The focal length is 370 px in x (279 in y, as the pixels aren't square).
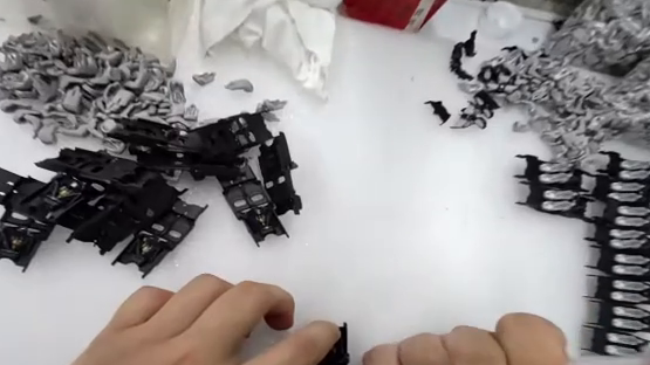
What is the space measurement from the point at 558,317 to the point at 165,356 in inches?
10.15

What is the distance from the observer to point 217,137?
193 mm

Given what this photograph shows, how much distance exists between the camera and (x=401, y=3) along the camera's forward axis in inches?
11.44

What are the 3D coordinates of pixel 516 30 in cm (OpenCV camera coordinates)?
(14.4, -15.2, 37.4)

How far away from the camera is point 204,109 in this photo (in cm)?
22.5

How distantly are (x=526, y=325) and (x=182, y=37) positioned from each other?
0.262 meters

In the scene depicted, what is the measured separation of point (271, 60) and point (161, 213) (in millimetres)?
146

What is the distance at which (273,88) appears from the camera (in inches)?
9.85

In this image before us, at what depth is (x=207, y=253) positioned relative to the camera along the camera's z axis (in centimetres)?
19.6

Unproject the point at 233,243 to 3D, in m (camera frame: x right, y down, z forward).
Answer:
(-0.052, 0.045, 0.203)

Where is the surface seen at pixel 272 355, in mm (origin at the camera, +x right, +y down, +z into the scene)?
(-20, 93, 135)

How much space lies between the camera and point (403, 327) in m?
0.214

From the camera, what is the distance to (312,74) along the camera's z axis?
253mm

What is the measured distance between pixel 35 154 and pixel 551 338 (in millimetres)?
261

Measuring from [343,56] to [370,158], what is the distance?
3.66 inches

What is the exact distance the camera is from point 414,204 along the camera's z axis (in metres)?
0.256

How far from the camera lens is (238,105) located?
0.771 ft
